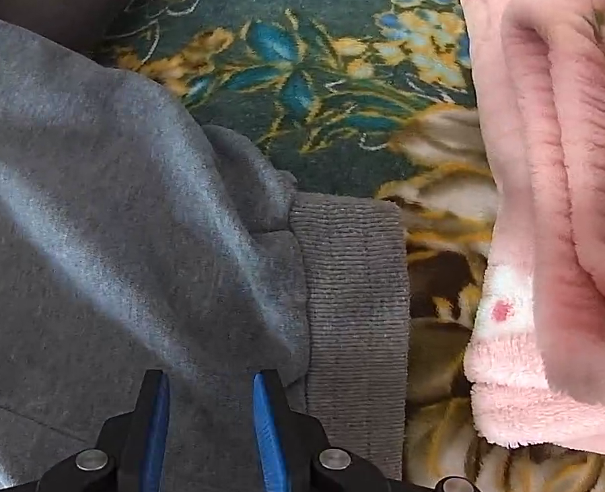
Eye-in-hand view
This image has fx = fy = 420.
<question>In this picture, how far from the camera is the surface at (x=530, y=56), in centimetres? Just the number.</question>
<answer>14.1</answer>
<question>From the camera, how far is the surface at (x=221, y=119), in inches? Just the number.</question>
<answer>9.9</answer>
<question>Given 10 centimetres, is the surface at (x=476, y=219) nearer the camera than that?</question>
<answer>no</answer>
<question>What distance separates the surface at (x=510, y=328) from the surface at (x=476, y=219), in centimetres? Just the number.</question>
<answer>8.1</answer>
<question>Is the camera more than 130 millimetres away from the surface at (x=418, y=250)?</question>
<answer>yes</answer>
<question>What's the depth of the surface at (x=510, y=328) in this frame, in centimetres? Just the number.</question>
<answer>14.5</answer>
